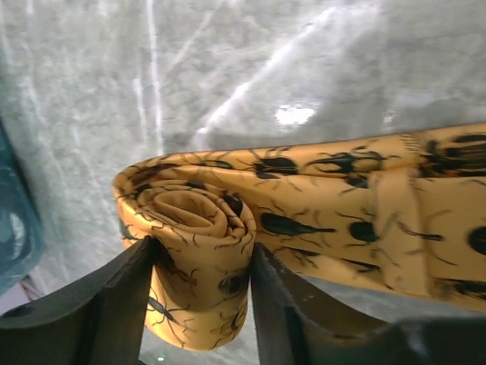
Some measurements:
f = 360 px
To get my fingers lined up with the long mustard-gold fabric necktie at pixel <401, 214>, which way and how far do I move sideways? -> Around 6.3 centimeters right.
